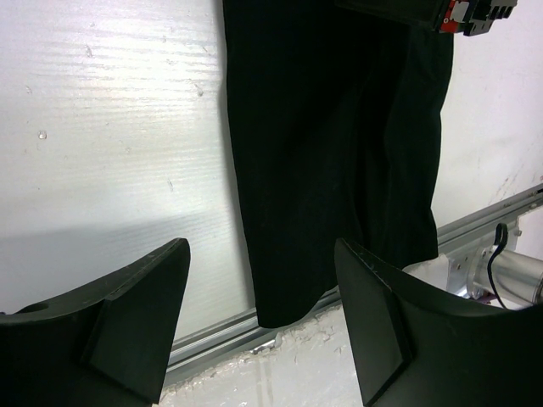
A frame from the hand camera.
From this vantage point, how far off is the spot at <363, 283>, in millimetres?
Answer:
104 millimetres.
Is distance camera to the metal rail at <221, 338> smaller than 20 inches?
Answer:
Yes.
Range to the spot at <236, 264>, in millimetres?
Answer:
239 millimetres.
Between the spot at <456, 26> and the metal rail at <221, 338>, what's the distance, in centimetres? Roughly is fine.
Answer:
25 centimetres.
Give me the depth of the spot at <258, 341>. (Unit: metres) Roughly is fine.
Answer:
0.27 metres.
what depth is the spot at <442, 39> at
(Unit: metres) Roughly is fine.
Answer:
0.30 metres.
